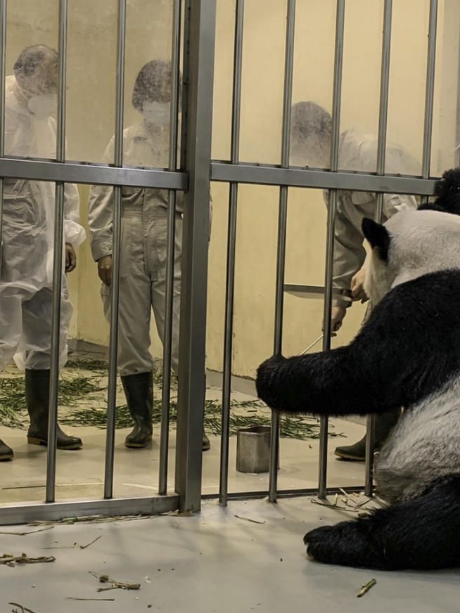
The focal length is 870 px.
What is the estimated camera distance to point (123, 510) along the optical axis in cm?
340

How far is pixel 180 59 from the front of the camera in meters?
3.45

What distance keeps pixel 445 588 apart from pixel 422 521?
0.70 feet

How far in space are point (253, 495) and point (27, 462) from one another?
3.24 feet

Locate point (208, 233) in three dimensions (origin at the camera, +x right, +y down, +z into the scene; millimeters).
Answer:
(-85, -290, 3429)

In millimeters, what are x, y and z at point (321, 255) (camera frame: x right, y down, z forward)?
(422, -235, 4004)

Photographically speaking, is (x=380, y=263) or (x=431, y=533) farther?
(x=380, y=263)

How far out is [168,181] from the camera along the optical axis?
11.2ft

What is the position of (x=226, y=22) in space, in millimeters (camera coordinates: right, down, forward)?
(-16, -1138, 3473)

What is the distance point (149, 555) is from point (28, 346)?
119 centimetres

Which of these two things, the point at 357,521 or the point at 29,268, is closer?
the point at 357,521

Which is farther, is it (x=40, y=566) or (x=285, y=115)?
(x=285, y=115)

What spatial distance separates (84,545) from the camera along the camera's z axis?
3.03 meters

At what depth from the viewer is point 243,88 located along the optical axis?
11.7 feet

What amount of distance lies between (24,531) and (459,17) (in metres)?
2.86

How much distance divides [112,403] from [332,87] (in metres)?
1.60

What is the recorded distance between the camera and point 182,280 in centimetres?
346

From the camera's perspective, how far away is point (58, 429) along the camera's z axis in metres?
3.88

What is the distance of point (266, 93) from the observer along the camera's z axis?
3576 millimetres

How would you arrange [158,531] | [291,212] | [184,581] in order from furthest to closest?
1. [291,212]
2. [158,531]
3. [184,581]

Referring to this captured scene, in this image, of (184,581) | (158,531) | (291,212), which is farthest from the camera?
(291,212)

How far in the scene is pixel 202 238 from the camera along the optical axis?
11.2 feet

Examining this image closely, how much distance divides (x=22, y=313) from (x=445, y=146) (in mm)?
2022
